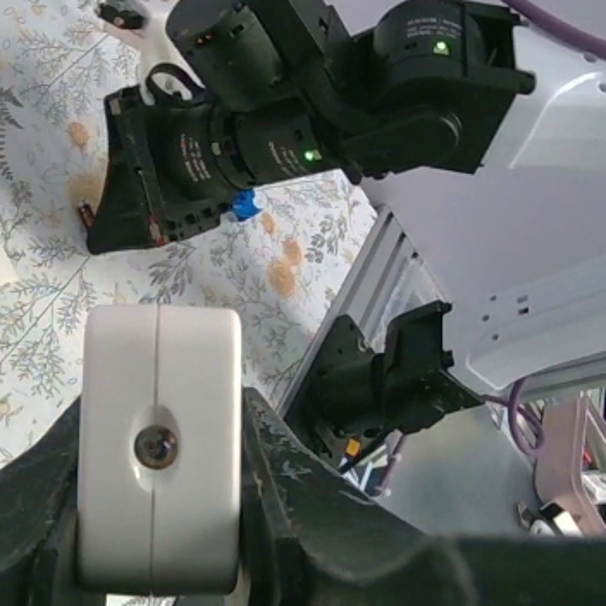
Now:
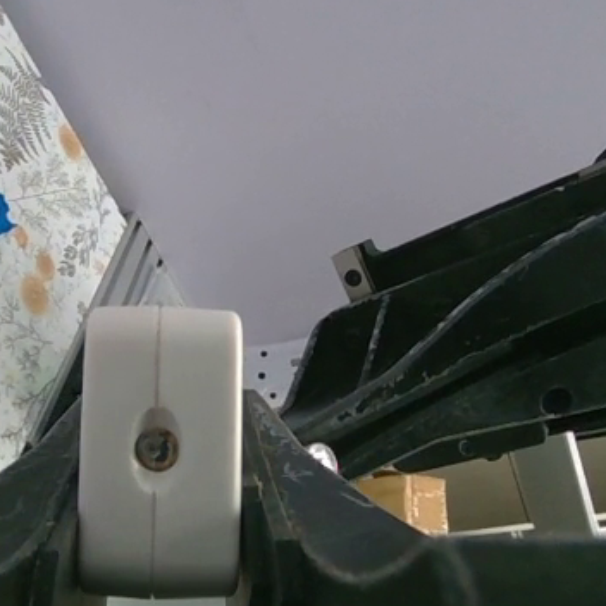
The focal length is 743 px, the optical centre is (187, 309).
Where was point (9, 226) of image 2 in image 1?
[255, 211]
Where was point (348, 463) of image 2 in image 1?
moved
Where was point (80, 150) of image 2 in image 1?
hidden
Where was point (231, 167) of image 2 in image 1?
hidden
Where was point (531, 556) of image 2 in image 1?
on the gripper
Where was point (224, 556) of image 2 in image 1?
on the gripper
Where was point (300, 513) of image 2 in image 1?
on the gripper
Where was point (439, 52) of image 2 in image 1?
out of view
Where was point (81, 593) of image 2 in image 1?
on the gripper
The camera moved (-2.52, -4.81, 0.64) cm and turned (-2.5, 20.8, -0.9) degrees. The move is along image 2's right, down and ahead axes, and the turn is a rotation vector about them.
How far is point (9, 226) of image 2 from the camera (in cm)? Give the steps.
Match in image 1: (255, 211)
Lens distortion: small
With the camera's turn undone = (255, 211) rotated by (2.5, -20.8, 0.9) degrees = (-19, 173)
Parallax in y = 173 − 226 = -53 px
Pixels from centre = 173 − 309 = -136 px
Depth = (focal length × move down − pixels from centre × move ahead) ÷ parallax = (743 × (-4.81) − (-136) × 0.64) ÷ (-53) = (-3573.83 − (-87.04)) ÷ (-53) = -3486.79 ÷ (-53) = 65.8 cm
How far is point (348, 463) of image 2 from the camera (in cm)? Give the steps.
Match in image 1: it moved, so can't triangulate
Estimated depth ≈ 18.5 cm
